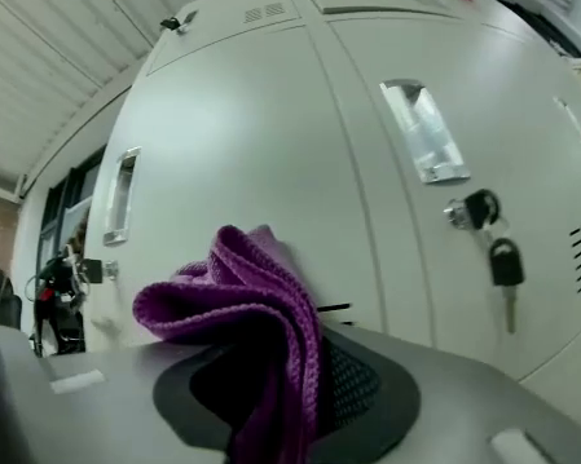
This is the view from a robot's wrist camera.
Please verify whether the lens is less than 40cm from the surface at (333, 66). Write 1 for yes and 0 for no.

1

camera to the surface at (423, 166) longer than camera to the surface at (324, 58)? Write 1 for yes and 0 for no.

0

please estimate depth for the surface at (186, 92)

Around 19cm

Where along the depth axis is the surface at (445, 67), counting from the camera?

Around 13cm

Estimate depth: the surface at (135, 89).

Around 22cm

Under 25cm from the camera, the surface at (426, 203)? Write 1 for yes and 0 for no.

1

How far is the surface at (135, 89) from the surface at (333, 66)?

Around 31cm

